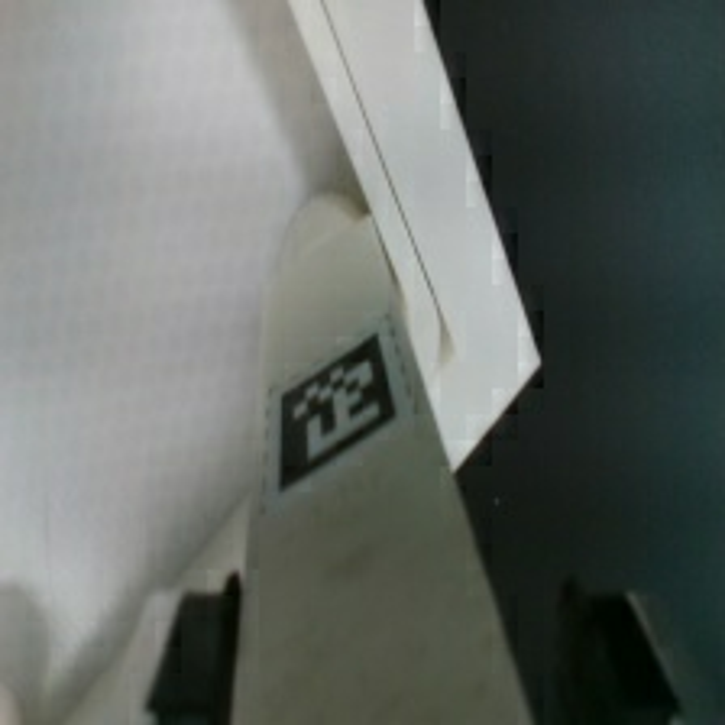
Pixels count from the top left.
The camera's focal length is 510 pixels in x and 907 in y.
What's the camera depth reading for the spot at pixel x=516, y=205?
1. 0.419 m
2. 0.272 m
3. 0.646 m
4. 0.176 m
4. 0.176 m
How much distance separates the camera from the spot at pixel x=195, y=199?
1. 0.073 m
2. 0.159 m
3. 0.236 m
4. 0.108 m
2. 0.159 m
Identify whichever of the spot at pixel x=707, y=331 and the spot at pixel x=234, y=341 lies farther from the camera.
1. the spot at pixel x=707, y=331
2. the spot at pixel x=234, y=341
1. the spot at pixel x=707, y=331
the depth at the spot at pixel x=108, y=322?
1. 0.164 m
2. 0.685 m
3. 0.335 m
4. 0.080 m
1. 0.164 m
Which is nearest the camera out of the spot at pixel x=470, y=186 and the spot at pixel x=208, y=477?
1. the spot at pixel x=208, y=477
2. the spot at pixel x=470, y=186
2. the spot at pixel x=470, y=186
